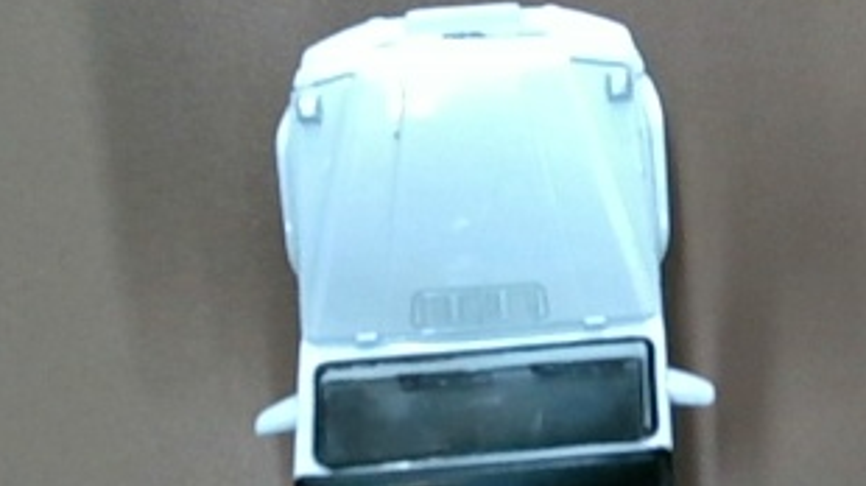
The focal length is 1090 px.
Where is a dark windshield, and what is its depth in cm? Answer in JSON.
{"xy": [526, 395], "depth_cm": 12.8}
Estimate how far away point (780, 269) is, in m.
0.170
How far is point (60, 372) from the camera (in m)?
0.169
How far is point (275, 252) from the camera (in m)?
0.167
